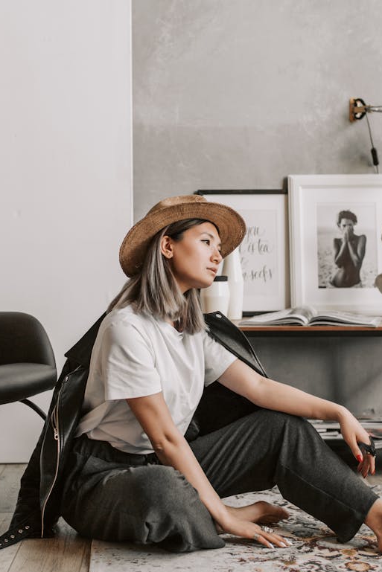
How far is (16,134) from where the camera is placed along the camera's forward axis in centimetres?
341

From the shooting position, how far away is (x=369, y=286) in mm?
3564

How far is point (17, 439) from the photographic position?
3459 mm

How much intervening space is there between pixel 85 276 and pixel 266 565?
1.58 m

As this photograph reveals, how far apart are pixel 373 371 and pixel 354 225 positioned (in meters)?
0.63

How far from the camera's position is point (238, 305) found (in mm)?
3357

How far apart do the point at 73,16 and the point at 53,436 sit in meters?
1.83

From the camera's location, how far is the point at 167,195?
3575 mm

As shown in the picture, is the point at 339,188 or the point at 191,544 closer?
the point at 191,544

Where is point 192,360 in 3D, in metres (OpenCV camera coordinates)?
(0.00, 0.21, 2.46)

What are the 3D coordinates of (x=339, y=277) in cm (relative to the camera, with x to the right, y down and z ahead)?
(63, -3, 356)

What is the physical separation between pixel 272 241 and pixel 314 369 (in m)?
0.58

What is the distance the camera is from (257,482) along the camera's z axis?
243 cm

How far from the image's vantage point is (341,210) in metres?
3.57

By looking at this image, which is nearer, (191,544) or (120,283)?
(191,544)

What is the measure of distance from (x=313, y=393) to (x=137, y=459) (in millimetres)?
1410

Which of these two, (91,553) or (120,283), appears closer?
(91,553)

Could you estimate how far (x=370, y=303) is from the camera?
11.7 ft

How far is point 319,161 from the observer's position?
141 inches

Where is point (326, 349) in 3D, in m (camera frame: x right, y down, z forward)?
(0.58, 0.27, 3.64)

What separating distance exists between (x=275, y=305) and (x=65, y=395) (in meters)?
1.40
